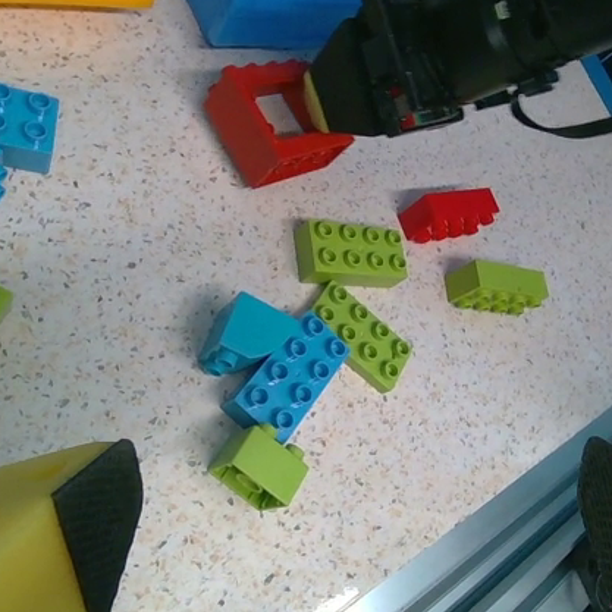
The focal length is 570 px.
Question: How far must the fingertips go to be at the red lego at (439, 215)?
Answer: My estimate: 28.1 cm.

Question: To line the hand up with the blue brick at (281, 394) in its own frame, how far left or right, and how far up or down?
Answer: Aligning the claw with the blue brick at (281, 394) in the gripper's own frame takes 3.8 cm to the left and 10.4 cm down.

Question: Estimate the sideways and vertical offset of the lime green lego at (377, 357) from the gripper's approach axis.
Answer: Shift 0.9 cm to the right and 11.6 cm down.

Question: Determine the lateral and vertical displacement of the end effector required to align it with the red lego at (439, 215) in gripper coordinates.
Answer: The alignment correction needed for the red lego at (439, 215) in the tool frame is 4.8 cm to the right and 6.3 cm down.

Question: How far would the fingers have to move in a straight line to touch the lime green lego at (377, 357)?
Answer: Roughly 22.3 cm.

